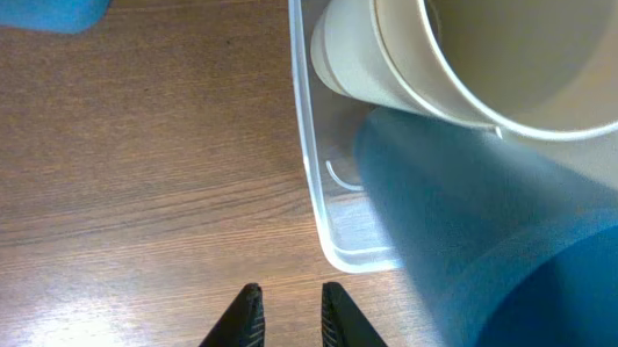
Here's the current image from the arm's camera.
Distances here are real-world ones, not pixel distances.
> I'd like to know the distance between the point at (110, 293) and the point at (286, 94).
22.2 cm
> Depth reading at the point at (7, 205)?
28.8 cm
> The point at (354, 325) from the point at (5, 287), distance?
35.4 cm
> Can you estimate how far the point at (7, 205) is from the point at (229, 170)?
17.8 cm
